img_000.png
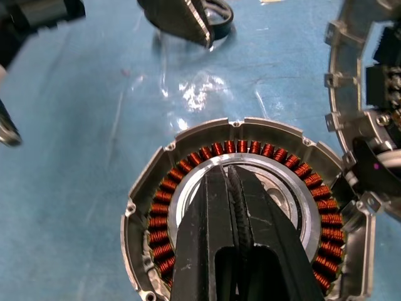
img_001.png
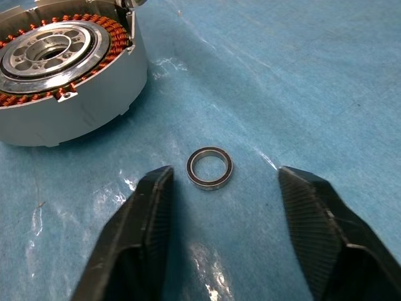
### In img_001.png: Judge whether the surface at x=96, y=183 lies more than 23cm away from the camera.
Nope.

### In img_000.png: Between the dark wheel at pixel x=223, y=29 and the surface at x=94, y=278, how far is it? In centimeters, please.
20.8

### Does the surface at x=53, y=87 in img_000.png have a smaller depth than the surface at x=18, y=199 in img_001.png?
Nope.

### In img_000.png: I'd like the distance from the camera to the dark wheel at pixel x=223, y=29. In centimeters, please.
21.7

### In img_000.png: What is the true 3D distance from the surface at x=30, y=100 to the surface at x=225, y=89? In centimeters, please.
15.5

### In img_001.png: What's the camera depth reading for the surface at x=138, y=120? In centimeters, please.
12.6

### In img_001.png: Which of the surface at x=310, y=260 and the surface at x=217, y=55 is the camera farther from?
surface at x=217, y=55

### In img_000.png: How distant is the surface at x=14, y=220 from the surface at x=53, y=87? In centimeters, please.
11.6

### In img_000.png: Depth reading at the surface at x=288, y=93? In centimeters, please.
16.7

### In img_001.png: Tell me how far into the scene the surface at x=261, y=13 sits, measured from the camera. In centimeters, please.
17.4

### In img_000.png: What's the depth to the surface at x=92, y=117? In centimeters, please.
17.5

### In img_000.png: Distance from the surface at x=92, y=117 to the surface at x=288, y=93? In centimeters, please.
13.7

